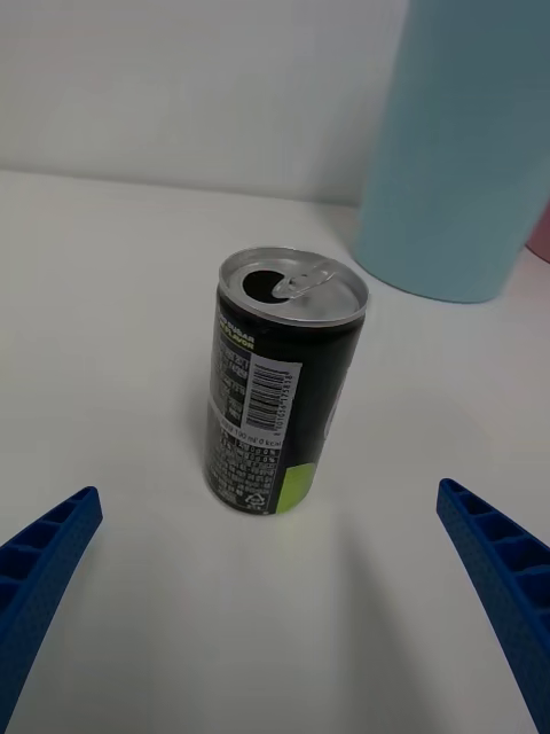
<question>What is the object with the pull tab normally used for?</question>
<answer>It is normally used to hold a drink.</answer>
<question>Distance of pixel (248, 115) from the lens?</question>
<answer>approx. 47.4 centimeters</answer>
<question>I need to know which of pixel (320, 388) and pixel (178, 63) is farther from the camera.</question>
<answer>pixel (178, 63)</answer>
<question>The wall near (275, 98) is less than 30 centimeters from camera, true? Return a boolean.</question>
<answer>false</answer>
<question>What depth does the camera see pixel (469, 48) at?</question>
<answer>approx. 28.4 centimeters</answer>
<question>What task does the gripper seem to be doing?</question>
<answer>Reaching to grasp a can</answer>
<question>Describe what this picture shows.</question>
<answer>An opened black drink can stands on a white surface between two blue gripper fingers, with a light blue cylindrical object behind it.</answer>
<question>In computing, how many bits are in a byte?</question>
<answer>Eight bits</answer>
